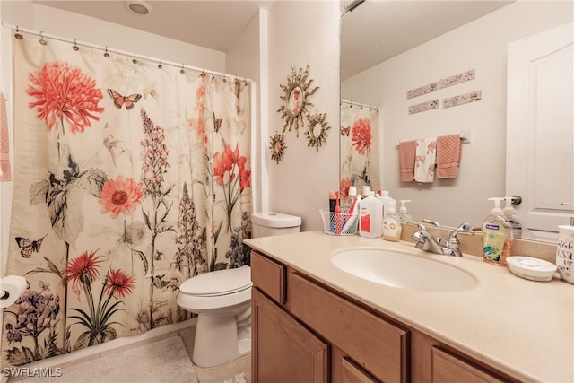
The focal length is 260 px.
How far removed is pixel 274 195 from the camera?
1.91 metres

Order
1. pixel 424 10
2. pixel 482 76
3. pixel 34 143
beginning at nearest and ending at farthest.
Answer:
pixel 482 76 < pixel 424 10 < pixel 34 143

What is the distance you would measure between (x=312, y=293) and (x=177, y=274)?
1359 mm

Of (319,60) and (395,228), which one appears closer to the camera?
(395,228)

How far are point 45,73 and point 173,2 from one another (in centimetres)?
97

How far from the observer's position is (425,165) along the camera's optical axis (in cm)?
101

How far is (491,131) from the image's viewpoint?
2.67 feet

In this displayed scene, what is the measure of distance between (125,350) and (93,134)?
1342 millimetres

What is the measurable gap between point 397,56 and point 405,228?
72 centimetres

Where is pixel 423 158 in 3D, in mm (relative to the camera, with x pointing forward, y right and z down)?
(1019, 541, -131)

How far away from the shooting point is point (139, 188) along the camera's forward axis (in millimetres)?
1644

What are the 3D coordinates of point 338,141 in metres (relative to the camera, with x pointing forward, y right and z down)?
(1.37, 0.27, -0.27)

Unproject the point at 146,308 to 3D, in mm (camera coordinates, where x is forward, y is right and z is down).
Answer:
(1697, -925, 768)

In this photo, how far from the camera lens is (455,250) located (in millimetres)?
864

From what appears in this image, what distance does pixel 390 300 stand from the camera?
1.84ft

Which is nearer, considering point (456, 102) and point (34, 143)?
point (456, 102)

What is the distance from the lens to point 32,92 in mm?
1375

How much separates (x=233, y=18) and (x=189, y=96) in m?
0.77

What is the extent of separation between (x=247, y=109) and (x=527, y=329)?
188 cm

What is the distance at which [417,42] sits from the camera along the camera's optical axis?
102cm

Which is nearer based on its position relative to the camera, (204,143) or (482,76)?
(482,76)

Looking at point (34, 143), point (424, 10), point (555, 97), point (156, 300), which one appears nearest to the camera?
point (555, 97)

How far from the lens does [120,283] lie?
1.62 m
